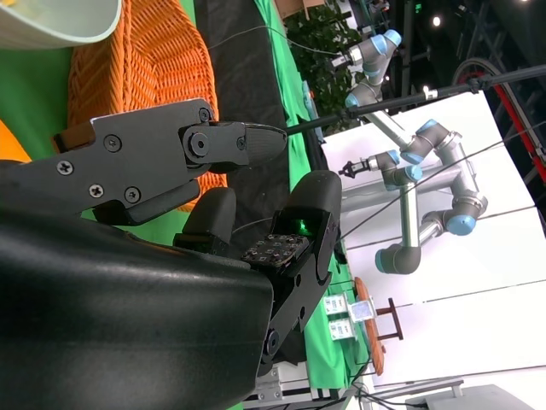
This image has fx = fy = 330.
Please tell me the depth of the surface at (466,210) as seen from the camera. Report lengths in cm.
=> Maybe 157.3 centimetres.
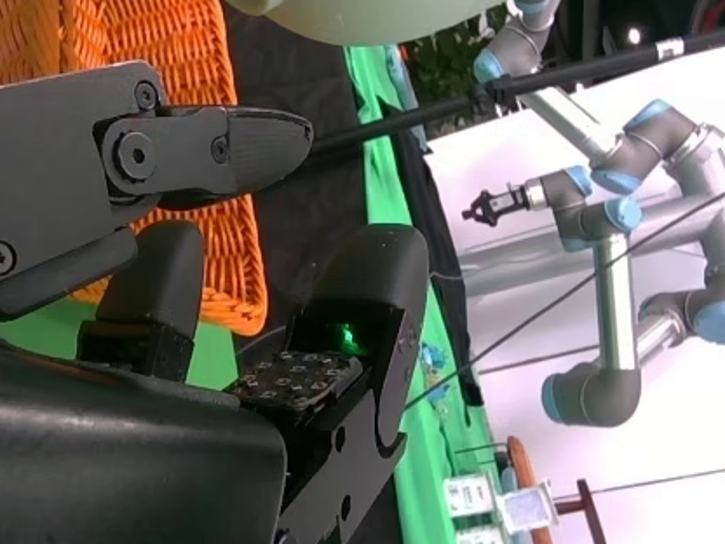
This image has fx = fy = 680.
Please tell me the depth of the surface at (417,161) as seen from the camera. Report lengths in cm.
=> Maybe 137.3 centimetres.
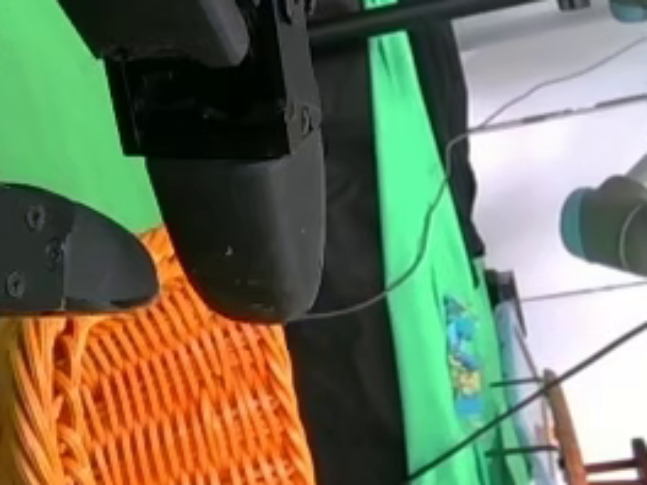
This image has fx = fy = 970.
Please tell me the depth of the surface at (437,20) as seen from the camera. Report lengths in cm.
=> Maybe 80.2 centimetres.
